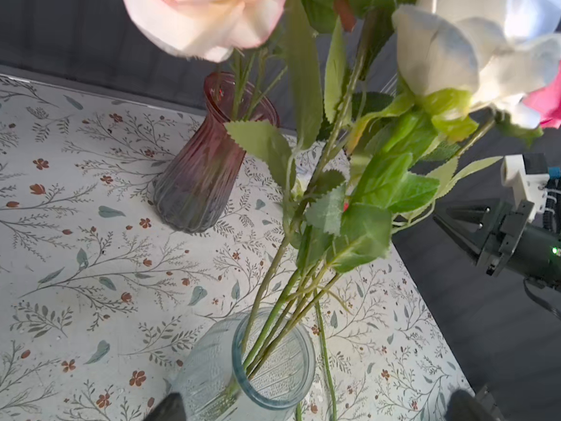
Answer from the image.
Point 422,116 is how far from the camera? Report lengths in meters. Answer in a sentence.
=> From where the picture was taken, point 422,116 is about 0.147 metres away.
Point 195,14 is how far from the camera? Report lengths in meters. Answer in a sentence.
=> From where the picture was taken, point 195,14 is about 0.141 metres away.
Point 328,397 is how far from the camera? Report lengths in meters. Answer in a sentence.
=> From where the picture was taken, point 328,397 is about 0.486 metres away.
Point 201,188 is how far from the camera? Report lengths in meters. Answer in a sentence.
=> From where the picture was taken, point 201,188 is about 0.458 metres away.
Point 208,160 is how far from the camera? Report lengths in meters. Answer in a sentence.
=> From where the picture was taken, point 208,160 is about 0.437 metres away.
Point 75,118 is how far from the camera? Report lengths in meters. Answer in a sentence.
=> From where the picture was taken, point 75,118 is about 0.535 metres away.
